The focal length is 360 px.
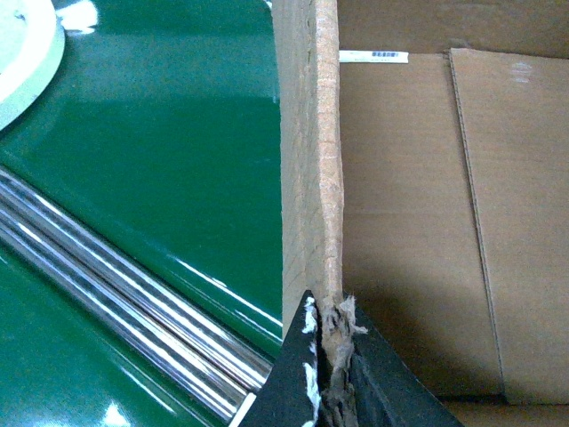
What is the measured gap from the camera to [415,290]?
0.856ft

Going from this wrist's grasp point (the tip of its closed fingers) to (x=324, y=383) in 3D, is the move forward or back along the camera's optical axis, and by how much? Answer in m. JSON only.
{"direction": "back", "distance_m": 0.024}

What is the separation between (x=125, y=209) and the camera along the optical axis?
417 millimetres

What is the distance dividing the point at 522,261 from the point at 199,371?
295 millimetres

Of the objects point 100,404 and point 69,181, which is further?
point 69,181

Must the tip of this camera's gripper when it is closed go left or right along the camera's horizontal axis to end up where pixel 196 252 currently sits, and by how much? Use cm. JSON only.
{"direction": "left", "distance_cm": 11.5}

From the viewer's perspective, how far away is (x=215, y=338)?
0.357m

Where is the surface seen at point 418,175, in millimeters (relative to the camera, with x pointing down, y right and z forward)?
(-38, 101, 292)

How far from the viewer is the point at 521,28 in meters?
0.303

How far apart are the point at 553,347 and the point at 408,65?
0.834 feet

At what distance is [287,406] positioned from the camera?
6.1cm

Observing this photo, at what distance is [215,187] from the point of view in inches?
16.81

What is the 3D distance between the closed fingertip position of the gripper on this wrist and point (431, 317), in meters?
0.185

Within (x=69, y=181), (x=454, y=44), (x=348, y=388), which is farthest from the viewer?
(x=69, y=181)

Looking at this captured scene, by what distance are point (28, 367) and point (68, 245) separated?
12.8 centimetres

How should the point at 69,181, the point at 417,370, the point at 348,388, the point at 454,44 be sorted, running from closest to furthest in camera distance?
the point at 348,388 → the point at 417,370 → the point at 454,44 → the point at 69,181

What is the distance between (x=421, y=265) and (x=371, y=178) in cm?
7.9

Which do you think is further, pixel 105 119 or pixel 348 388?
pixel 105 119

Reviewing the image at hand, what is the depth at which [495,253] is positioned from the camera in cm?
27.2

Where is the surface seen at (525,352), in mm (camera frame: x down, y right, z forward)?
(92, 163, 251)

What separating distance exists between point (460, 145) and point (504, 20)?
10.9 centimetres

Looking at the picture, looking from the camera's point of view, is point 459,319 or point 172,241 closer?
point 459,319

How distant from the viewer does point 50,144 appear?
0.468 meters

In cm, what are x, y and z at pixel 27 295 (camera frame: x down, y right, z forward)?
(8.1, -29.2, 39.0)

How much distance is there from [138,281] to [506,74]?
16.29 inches

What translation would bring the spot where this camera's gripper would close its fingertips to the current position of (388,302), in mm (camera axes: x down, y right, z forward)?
(35, 59, 157)

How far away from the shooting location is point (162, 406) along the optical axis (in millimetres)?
331
